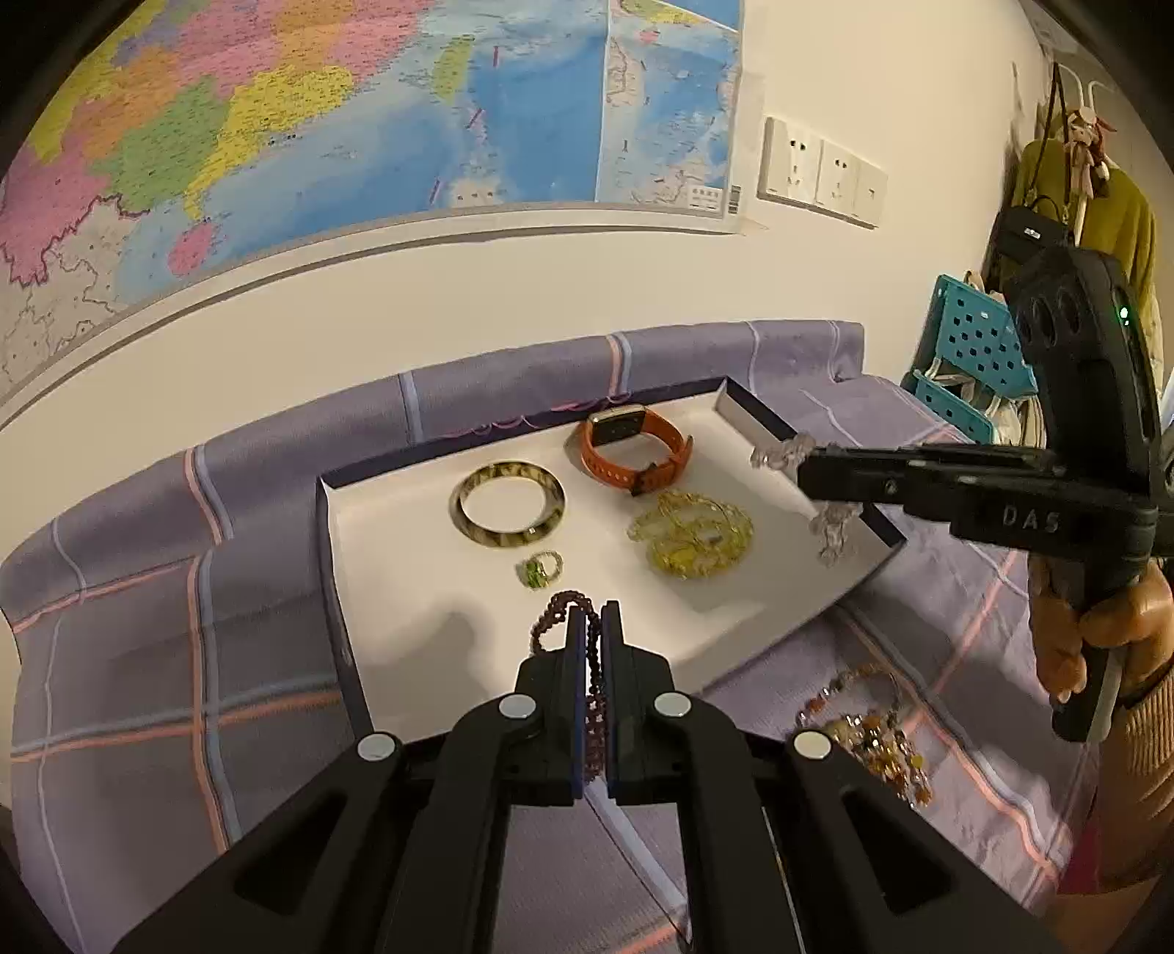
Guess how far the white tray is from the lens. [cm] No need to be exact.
21

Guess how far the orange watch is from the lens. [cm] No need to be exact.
29

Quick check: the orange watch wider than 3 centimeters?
yes

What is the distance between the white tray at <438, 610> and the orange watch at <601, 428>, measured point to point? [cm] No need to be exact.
15

